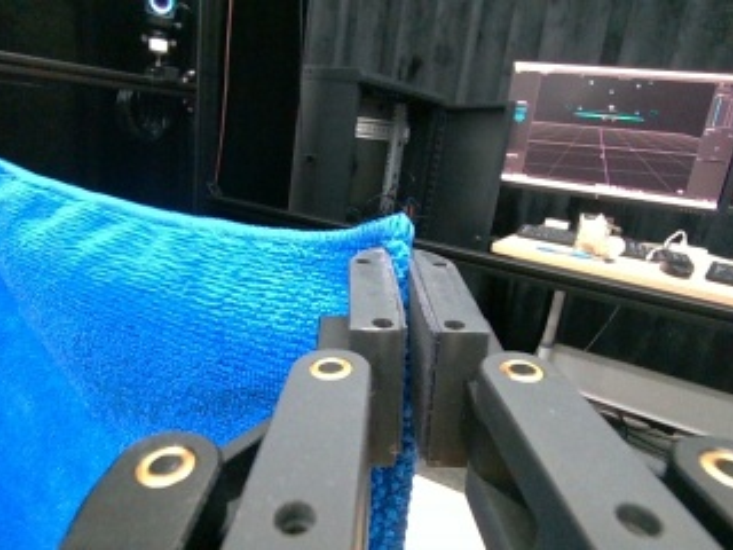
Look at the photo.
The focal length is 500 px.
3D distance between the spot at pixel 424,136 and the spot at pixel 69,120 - 1.29 m
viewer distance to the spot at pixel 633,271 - 1.13 m
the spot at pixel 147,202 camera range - 1.44 m
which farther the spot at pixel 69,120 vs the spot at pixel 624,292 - The spot at pixel 69,120
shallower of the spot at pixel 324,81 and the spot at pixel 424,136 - The spot at pixel 324,81
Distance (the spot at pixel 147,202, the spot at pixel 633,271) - 1.30 m
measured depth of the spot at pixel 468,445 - 0.08 m
